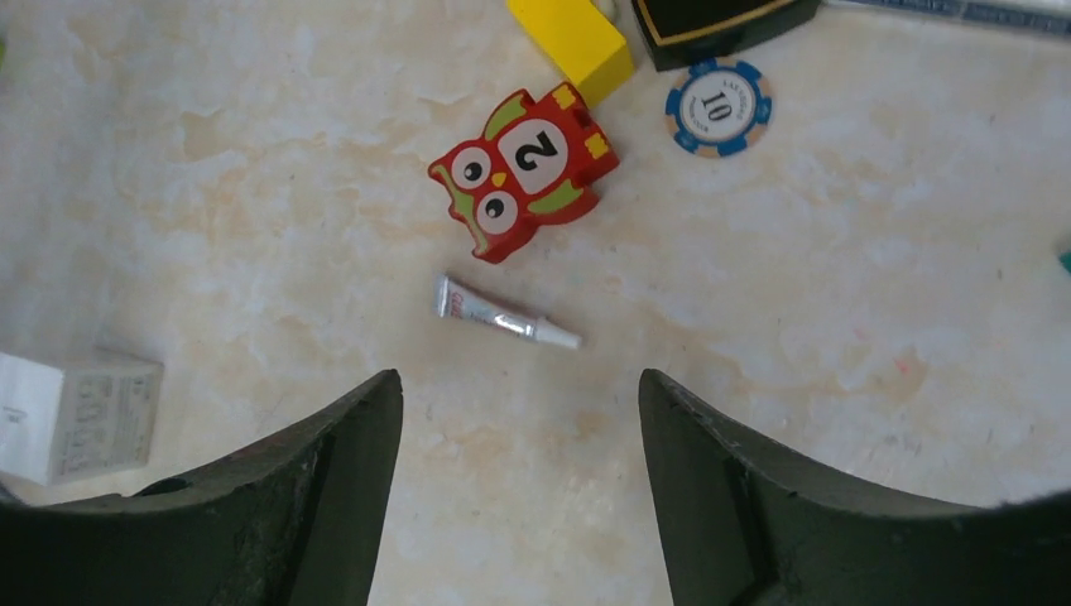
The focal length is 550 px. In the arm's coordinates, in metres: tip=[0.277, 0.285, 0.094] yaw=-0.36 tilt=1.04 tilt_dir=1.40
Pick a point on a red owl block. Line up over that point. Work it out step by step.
Red owl block: pixel (518, 176)
Going straight down, the gripper lands at: (582, 383)
Gap right in the image ≈ -0.021 m
Gap up in the image ≈ 0.082 m
Image right, in the arm's axes = (cos(yaw), sin(yaw)) = (cos(-0.36), sin(-0.36)) = (0.936, -0.352)
Image up, in the arm's axes = (-sin(yaw), cos(yaw)) = (0.352, 0.936)
Move = gap right * image right + gap up * image up = -0.021 * (0.936, -0.352) + 0.082 * (0.352, 0.936) = (0.009, 0.084) m
New position = tip + move = (0.277, 0.285) + (0.009, 0.084) = (0.286, 0.369) m
Length of the move = sqrt(0.009^2 + 0.084^2) = 0.084 m
Lined up before moving (within 0.02 m)? 0.084 >= 0.02, so no
